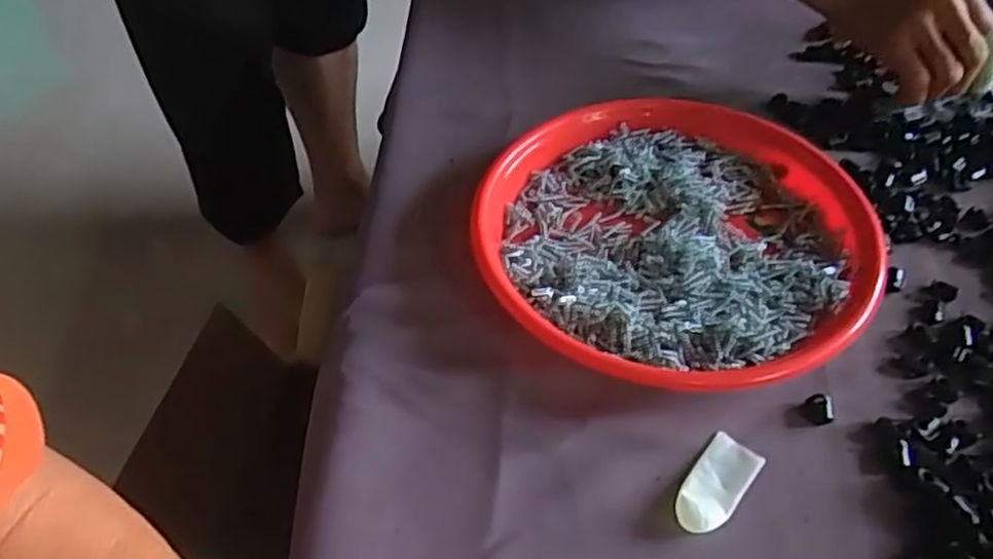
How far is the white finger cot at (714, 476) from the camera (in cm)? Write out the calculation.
Edge pixels: (741, 444), (686, 530)
Physical size: about 5.0 cm
Size in pixels = sqrt((741 - 686)^2 + (530 - 444)^2) = 102 px
Focal length: about 740 px
Distance = focal length * physical size / size in pixels = 740 * 5.0 / 102 = 36.3 cm
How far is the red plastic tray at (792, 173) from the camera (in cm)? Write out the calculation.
Edge pixels: (469, 238), (886, 241)
Physical size: about 25.8 cm
Size in pixels = sqrt((886 - 469)^2 + (241 - 238)^2) = 417 px
Distance = focal length * physical size / size in pixels = 740 * 25.8 / 417 = 45.8 cm
